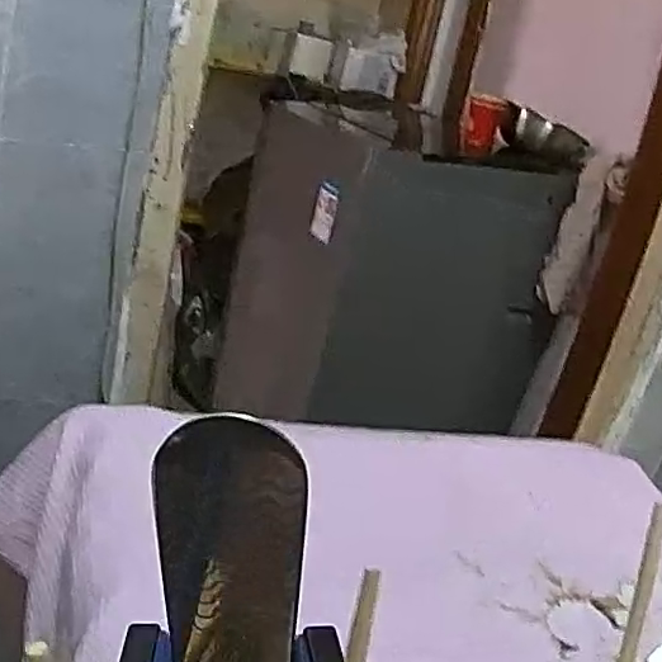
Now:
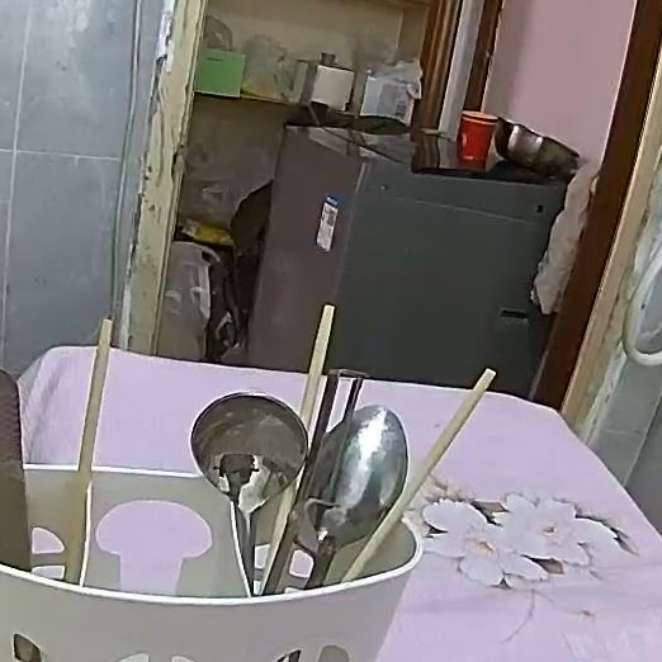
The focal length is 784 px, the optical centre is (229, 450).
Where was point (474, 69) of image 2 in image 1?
[463, 43]
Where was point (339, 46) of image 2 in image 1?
[318, 14]
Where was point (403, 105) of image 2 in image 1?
[386, 79]
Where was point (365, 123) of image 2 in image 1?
[346, 98]
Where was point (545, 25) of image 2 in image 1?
[548, 3]
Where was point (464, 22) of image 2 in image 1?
out of view
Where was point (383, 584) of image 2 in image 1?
out of view
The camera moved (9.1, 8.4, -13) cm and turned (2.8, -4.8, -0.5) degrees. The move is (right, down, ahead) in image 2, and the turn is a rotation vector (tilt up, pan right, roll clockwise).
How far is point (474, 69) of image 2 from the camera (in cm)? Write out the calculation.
Same point in image 1: (463, 43)
Lens distortion: too large to triangulate
Depth ≈ 189.8 cm
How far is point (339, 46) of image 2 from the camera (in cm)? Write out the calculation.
Same point in image 1: (318, 14)
Lens distortion: too large to triangulate
Depth ≈ 205.1 cm
